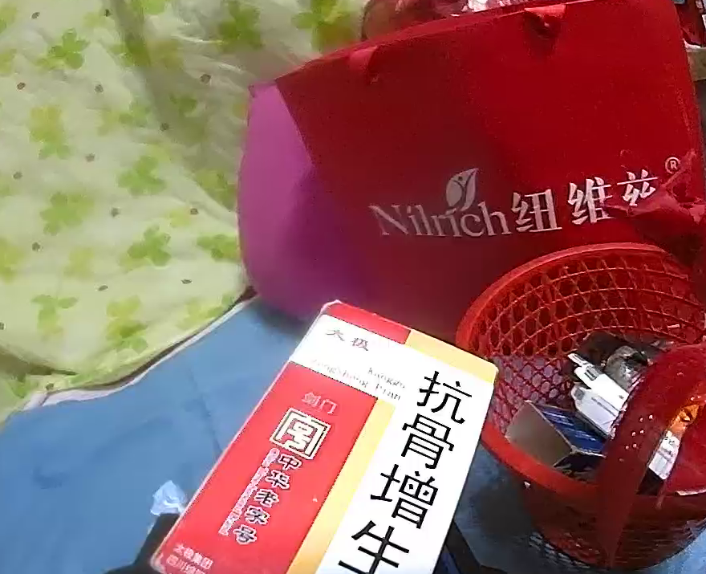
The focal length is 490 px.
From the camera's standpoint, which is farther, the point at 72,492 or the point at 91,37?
the point at 91,37

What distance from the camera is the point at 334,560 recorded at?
7.7cm

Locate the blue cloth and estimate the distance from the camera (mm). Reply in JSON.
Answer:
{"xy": [44, 487], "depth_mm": 606}

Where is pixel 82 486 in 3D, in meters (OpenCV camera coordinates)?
(-0.384, 0.270, 0.577)

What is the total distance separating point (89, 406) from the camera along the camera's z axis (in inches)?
29.29

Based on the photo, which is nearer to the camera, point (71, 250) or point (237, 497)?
point (237, 497)

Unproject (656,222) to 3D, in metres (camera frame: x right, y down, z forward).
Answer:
(0.105, -0.028, 0.148)

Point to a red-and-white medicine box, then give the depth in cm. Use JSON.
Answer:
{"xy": [343, 480], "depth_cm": 8.9}

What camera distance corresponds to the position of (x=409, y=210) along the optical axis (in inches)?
16.69

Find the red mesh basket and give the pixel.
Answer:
(559, 303)

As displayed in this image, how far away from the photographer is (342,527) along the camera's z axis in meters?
0.082

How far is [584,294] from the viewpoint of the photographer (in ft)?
1.213

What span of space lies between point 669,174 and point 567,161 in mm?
88

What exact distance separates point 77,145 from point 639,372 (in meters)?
1.110

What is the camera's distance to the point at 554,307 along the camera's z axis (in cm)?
37.2

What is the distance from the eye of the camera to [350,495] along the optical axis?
87mm

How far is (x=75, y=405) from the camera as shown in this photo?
2.424ft

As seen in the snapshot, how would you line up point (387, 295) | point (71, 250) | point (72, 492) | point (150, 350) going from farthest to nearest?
1. point (71, 250)
2. point (150, 350)
3. point (72, 492)
4. point (387, 295)

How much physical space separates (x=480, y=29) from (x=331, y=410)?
0.964 ft

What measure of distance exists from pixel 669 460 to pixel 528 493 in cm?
10.4
